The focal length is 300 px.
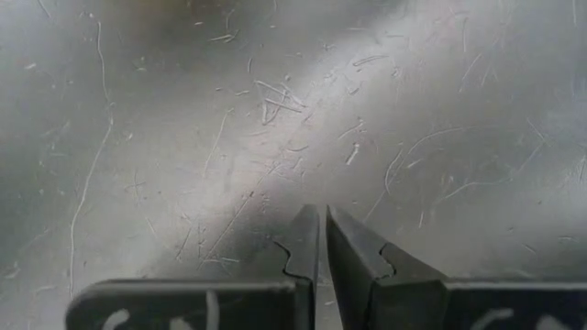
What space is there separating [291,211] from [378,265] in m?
0.102

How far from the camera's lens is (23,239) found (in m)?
0.142

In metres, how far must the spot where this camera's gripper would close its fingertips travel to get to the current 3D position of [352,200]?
0.064

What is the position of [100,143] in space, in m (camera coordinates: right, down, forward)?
(-0.103, -0.013, 0.154)

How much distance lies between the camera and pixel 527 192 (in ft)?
0.619

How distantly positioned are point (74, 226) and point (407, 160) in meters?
0.183

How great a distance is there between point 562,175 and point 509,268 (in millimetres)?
75

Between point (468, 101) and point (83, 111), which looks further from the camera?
point (468, 101)

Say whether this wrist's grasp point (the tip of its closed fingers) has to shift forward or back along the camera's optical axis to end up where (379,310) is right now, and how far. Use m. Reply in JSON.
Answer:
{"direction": "back", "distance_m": 0.052}

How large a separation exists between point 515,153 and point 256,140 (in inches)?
6.58

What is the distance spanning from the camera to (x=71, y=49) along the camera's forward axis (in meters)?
0.160

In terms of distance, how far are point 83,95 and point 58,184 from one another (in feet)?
0.158

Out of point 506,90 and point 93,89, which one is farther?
point 506,90

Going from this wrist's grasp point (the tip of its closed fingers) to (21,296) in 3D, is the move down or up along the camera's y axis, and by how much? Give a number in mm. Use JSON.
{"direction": "down", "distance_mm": 41}

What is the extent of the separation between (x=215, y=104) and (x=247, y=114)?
0.018 m

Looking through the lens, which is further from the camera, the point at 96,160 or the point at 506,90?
the point at 506,90

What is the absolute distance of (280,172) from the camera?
6.55 inches

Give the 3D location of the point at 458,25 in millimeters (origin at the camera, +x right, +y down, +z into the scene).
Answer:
(111, -98, 202)

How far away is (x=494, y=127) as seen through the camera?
0.632 ft

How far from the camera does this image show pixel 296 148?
0.558 ft

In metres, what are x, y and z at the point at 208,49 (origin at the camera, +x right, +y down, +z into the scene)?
(-0.051, -0.070, 0.173)

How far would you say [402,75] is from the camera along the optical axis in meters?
0.188

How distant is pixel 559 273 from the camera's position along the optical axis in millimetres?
182

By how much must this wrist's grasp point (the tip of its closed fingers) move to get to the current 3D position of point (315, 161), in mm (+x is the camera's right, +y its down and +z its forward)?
(1, -23, 61)

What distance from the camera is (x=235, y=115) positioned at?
0.552ft
